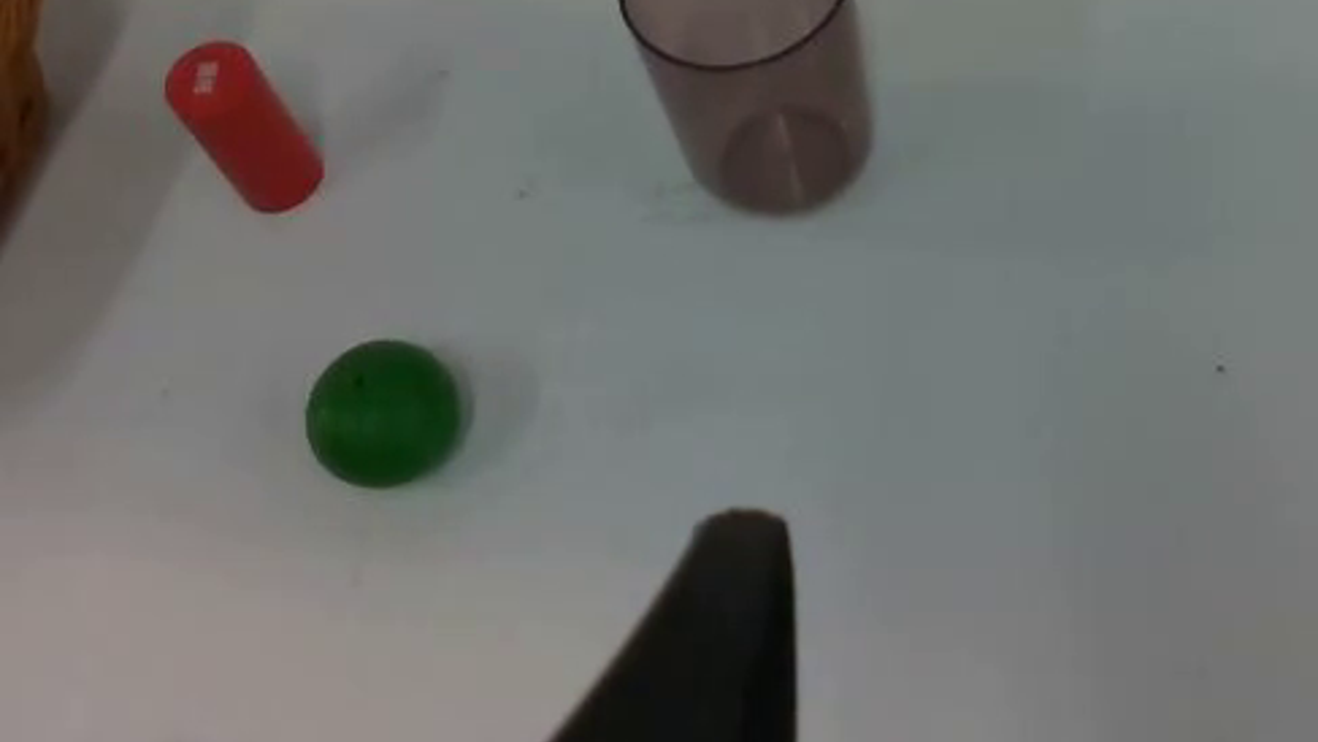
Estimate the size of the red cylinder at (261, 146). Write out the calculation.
True size ≈ 6.6 cm
Endpoints: (188, 52), (303, 199)
Apparent size = √((303 - 188)² + (199 - 52)²) = 187 px
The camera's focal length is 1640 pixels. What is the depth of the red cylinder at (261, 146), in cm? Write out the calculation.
Depth = focal length · true size / apparent size = 1640 · 6.6 / 187 = 57.9 cm
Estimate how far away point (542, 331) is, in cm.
54.1
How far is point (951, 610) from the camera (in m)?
0.47
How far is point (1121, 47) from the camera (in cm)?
57.9
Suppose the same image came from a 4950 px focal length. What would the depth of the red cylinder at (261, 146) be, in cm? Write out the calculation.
Depth = focal length · true size / apparent size = 4950 · 6.6 / 187 = 174.7 cm
